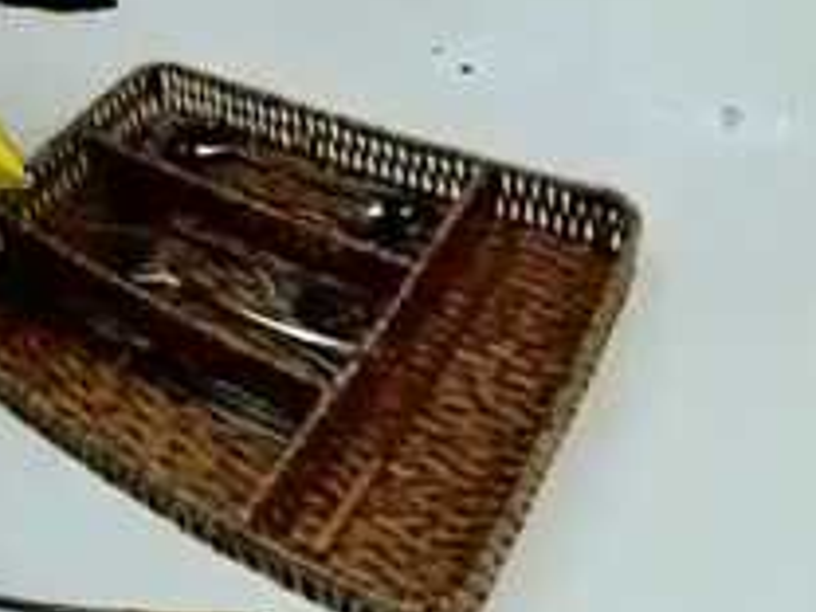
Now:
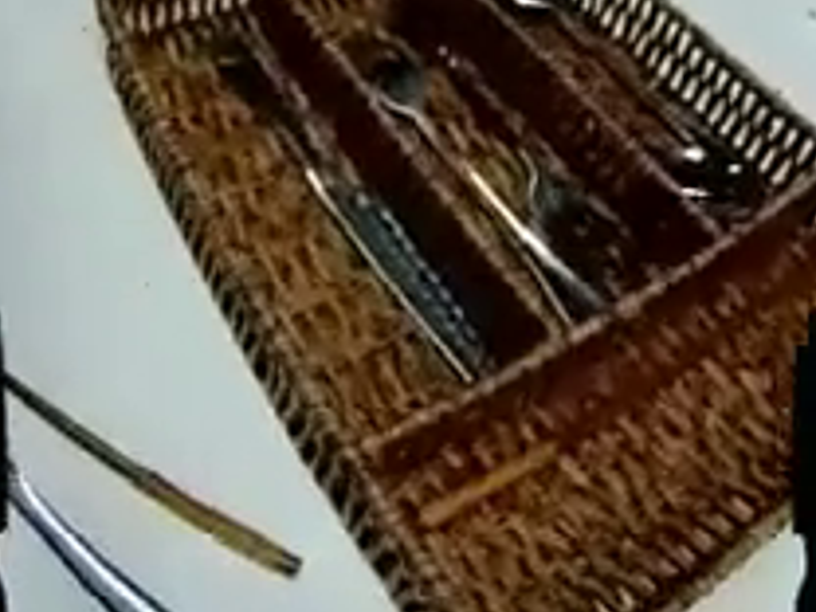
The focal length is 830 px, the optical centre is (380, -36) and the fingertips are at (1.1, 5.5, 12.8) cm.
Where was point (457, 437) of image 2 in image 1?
[307, 485]
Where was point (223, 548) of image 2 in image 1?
out of view
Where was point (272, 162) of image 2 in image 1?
[83, 361]
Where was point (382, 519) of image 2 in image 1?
[289, 562]
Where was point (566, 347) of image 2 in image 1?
[338, 390]
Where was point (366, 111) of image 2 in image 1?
[127, 294]
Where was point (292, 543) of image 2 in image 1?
[244, 608]
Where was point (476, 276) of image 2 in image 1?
[260, 373]
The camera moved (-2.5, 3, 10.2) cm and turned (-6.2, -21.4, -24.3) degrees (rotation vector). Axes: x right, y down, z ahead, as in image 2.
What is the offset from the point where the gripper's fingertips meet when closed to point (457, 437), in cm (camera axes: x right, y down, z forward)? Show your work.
Same point in image 1: (307, 485)
Lens distortion: too large to triangulate
Estimated depth ≈ 24.7 cm
Right of the camera ≈ 2.6 cm
Down from the camera ≈ 16.0 cm
Offset = (right, down, depth) − fingertips = (2.6, 16.0, 24.7) − (1.1, 5.5, 12.8) = (1.5, 10.5, 11.9) cm
Between the fingers? no
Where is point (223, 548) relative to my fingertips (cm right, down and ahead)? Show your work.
Same point in image 1: out of view, so can't triangulate
Estimated depth ≈ 22.2 cm
Right of the camera ≈ -5.2 cm
Down from the camera ≈ 19.5 cm
Offset = (right, down, depth) − fingertips = (-5.2, 19.5, 22.2) − (1.1, 5.5, 12.8) = (-6.3, 14.0, 9.4) cm
Between the fingers? no
